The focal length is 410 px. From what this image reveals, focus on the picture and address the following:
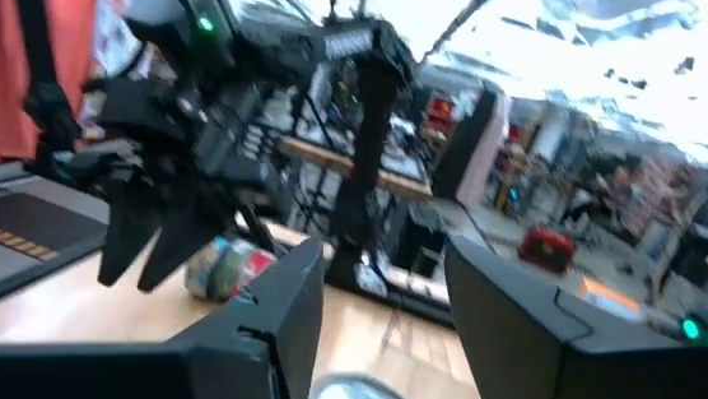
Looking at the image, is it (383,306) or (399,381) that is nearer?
(399,381)

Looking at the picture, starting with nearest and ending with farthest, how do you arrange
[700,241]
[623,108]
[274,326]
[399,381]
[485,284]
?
1. [274,326]
2. [485,284]
3. [399,381]
4. [700,241]
5. [623,108]

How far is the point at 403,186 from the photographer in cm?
247.5

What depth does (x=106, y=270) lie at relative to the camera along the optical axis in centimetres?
29.6

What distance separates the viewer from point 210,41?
0.989 feet

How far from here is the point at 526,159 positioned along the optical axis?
489.6 centimetres

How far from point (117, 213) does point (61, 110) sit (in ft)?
2.35

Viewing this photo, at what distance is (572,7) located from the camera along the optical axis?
173.50 inches

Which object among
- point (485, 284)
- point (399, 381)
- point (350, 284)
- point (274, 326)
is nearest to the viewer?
point (274, 326)

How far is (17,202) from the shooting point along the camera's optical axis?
27.78 inches

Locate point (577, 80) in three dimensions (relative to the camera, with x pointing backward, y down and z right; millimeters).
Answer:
(-4610, -1309, 2464)

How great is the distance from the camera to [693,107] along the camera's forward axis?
169.33 inches

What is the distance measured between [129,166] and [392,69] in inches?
14.94

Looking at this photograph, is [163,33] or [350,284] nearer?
[163,33]

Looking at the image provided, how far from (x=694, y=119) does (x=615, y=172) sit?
86.4 centimetres

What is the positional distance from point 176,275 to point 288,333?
0.65 meters

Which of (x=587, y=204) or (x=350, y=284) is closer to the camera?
(x=350, y=284)

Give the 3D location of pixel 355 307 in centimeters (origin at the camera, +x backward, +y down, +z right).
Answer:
(-74.6, 19.3, 0.3)

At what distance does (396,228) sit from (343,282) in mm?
2301

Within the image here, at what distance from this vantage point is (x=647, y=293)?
3.96 m

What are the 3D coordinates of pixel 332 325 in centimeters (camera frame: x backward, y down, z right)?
(-66.3, 20.0, -3.4)

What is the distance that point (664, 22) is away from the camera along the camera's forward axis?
423.1cm

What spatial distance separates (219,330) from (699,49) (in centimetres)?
556.8
